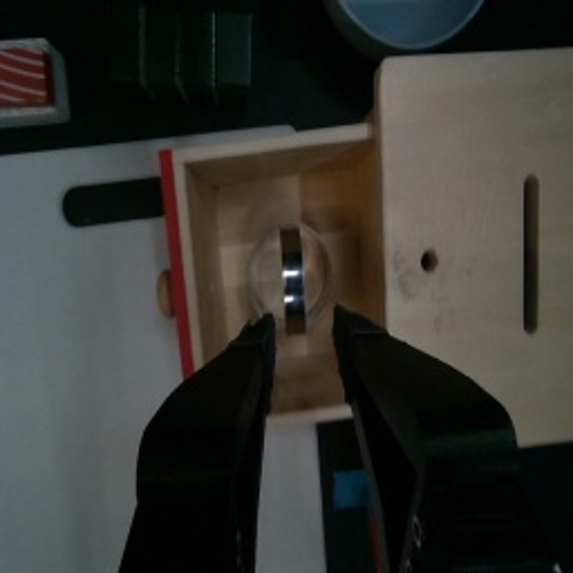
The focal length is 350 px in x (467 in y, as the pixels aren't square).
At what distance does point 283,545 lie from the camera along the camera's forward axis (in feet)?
0.910

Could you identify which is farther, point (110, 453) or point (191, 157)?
point (110, 453)

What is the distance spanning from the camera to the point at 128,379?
25.9cm

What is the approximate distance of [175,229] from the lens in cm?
18.1

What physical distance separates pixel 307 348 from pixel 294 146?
121mm

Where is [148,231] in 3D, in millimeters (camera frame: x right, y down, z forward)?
(-102, -29, 255)

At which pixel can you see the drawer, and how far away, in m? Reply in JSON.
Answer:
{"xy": [224, 213], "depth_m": 0.257}

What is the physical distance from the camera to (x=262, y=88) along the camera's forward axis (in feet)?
0.848

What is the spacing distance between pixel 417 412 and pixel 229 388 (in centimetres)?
4.5

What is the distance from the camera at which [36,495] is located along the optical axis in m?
0.257

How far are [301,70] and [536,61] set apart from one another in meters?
0.148

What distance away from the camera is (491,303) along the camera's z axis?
0.587ft

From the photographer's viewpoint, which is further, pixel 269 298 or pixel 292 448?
pixel 292 448

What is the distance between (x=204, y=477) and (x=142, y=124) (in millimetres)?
233

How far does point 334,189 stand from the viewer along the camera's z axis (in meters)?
0.258

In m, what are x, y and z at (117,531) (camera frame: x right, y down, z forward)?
(-0.129, 0.140, 0.263)

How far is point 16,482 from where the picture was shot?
0.256 m
